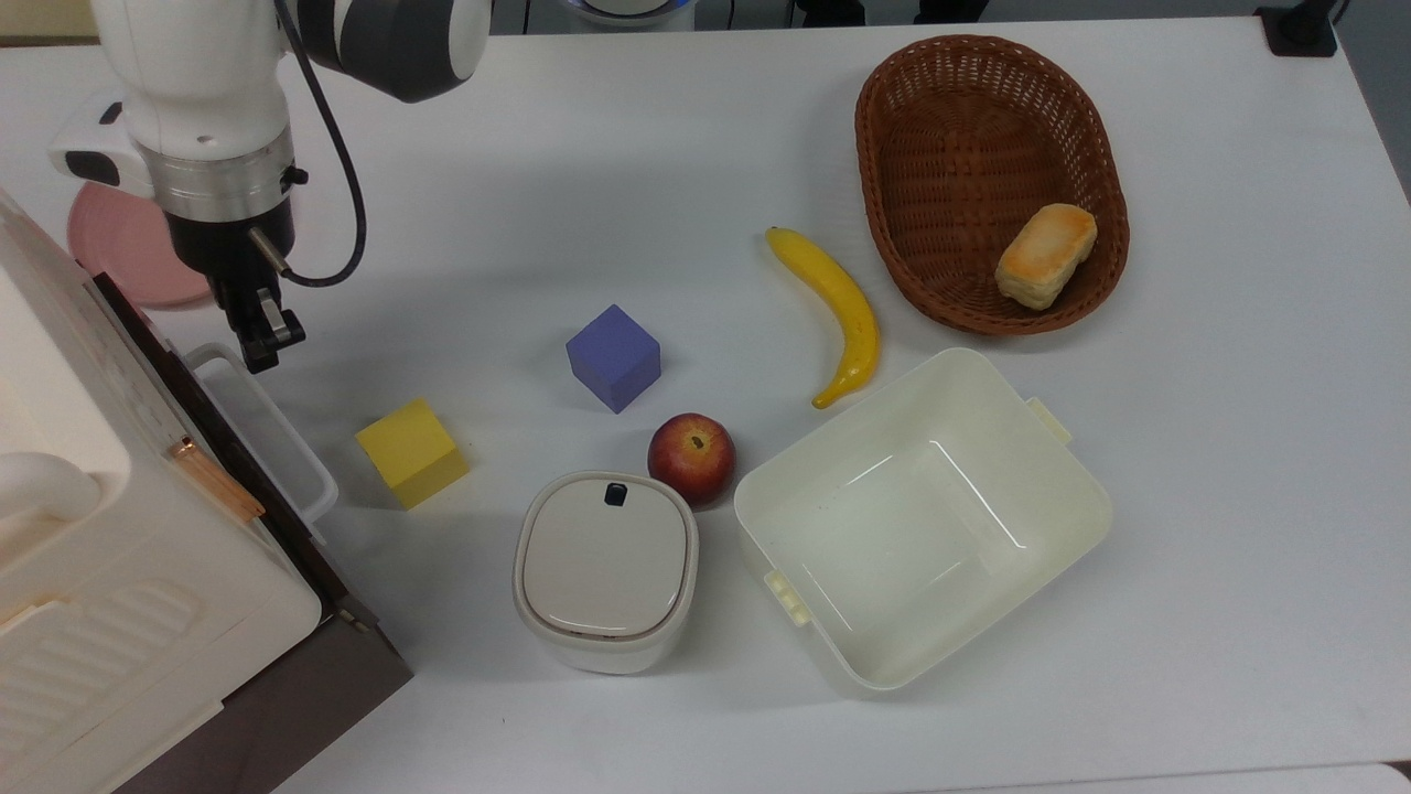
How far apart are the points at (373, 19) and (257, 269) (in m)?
0.185
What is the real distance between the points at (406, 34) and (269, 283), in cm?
20.1
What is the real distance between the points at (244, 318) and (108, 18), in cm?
24.2
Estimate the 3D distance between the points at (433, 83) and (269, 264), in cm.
16.6
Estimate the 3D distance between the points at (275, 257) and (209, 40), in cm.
16.9
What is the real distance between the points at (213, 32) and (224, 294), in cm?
21.0
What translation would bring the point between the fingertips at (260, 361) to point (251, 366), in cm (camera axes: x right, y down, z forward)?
-0.1, 0.5, -1.3
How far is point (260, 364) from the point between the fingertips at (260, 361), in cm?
2.1
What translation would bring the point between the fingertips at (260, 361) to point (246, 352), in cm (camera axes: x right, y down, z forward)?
0.1, -0.5, -2.6
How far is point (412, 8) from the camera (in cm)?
53.6
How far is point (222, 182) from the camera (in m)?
0.557
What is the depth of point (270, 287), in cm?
64.4
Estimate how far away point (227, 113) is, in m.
0.530
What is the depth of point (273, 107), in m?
0.557
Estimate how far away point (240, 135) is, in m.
0.543
